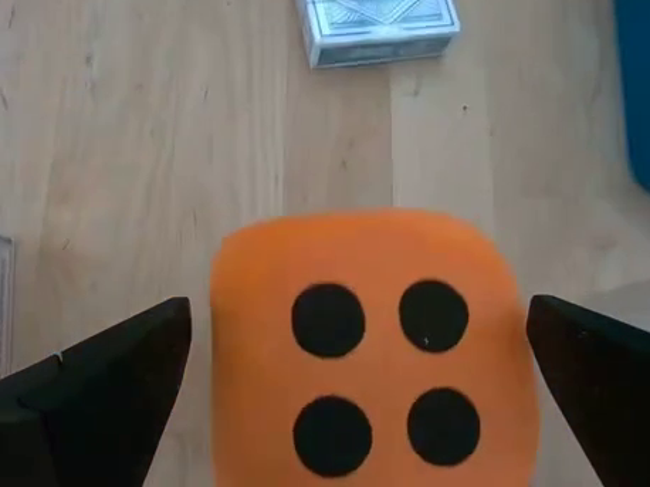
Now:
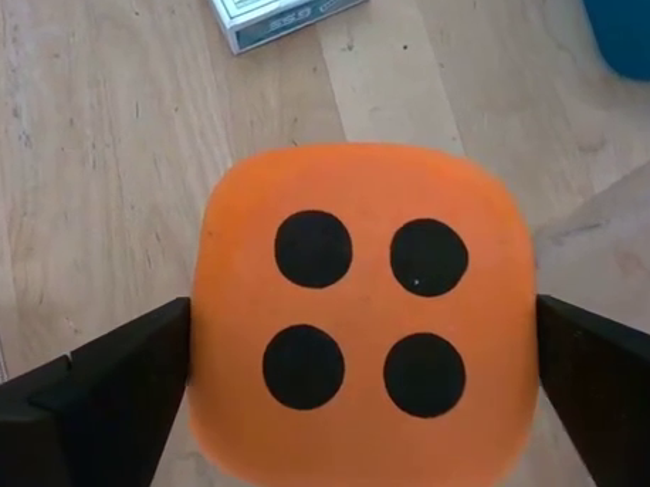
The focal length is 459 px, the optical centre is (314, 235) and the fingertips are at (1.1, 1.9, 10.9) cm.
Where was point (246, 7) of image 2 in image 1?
[337, 30]
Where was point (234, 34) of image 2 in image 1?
[319, 51]
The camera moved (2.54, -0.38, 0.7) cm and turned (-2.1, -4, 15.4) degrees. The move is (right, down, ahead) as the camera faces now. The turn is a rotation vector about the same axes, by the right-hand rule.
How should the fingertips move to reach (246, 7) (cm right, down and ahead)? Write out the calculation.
Same point in image 1: (337, 30)
Lens distortion: small
Corrected for the turn = (337, 30) rotated by (2.1, 4, -15.4) degrees = (311, 6)
Disparity in x = 311 - 246 = 65 px
Pixels from centre = 311 - 314 = -3 px
Depth = (focal length · move right - pixels from centre · move ahead) / disparity = (459 · 2.54 - (-3) · 0.7) / 65 = (1165.86 - (-2.1)) / 65 = 1167.96 / 65 = 18.0 cm
Right of the camera = (x - centre x) · depth / focal length = (246 - 314) · 18.0 / 459 = -2.7 cm
Down from the camera = (y - centre y) · depth / focal length = (7 - 235) · 18.0 / 459 = -8.9 cm
From the fingertips = (right, down, depth) - fingertips = (-2.7, -8.9, 18.0) - (1.1, 1.9, 10.9) = (-3.8, -10.8, 7.1) cm
Between the fingers? no
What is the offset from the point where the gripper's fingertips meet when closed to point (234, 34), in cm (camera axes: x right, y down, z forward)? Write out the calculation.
Same point in image 1: (319, 51)
Lens distortion: small
Corrected for the turn = (319, 51) rotated by (2.1, 4, -15.4) degrees = (299, 33)
Disparity in x = 299 - 234 = 65 px
Pixels from centre = 299 - 314 = -15 px
Depth = (focal length · move right - pixels from centre · move ahead) / disparity = (459 · 2.54 - (-15) · 0.7) / 65 = (1165.86 - (-10.5)) / 65 = 1176.36 / 65 = 18.1 cm
Right of the camera = (x - centre x) · depth / focal length = (234 - 314) · 18.1 / 459 = -3.2 cm
Down from the camera = (y - centre y) · depth / focal length = (34 - 235) · 18.1 / 459 = -7.9 cm
From the fingertips = (right, down, depth) - fingertips = (-3.2, -7.9, 18.1) - (1.1, 1.9, 10.9) = (-4.3, -9.8, 7.2) cm
Between the fingers? no
